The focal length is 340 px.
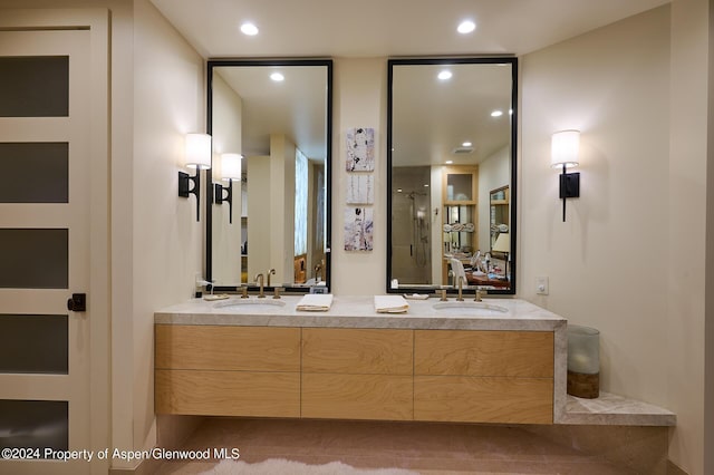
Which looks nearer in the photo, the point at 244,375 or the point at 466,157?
the point at 244,375

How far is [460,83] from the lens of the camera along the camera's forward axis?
2.42 metres

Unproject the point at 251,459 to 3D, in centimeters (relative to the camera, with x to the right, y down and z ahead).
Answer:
(-63, 134, 203)

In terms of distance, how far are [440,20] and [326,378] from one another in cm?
222

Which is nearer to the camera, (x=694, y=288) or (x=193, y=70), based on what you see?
(x=694, y=288)

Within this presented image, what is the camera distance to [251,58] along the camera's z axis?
249cm

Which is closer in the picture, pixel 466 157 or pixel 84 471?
pixel 84 471

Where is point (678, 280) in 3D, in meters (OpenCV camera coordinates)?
(1.77, 0.24, 1.86)

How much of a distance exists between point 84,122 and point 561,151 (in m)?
2.75

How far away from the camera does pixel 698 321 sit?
69.5 inches

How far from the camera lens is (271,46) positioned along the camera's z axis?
233cm

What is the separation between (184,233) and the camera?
225 cm

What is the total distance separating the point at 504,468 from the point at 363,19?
2798mm

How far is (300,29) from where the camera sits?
2.14 meters

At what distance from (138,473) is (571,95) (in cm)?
340

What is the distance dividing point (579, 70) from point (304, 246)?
86.2 inches

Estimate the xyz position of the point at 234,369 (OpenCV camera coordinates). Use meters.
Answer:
(-0.69, 0.75, 1.92)

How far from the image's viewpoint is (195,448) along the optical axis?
7.00 ft

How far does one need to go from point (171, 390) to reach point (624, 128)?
3100 mm

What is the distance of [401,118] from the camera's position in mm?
2461

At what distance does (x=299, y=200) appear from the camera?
249 cm
